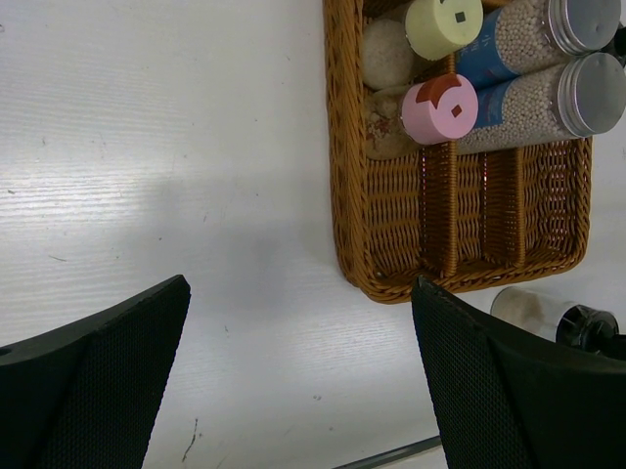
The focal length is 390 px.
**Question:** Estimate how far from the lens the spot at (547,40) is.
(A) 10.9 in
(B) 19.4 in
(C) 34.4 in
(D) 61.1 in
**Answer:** (A) 10.9 in

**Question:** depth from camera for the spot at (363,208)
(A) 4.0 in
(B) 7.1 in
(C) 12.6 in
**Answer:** (C) 12.6 in

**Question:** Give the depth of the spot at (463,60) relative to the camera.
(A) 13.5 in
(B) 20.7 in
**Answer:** (A) 13.5 in

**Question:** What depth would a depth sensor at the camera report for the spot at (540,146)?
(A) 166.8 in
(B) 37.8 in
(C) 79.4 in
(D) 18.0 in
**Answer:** (D) 18.0 in

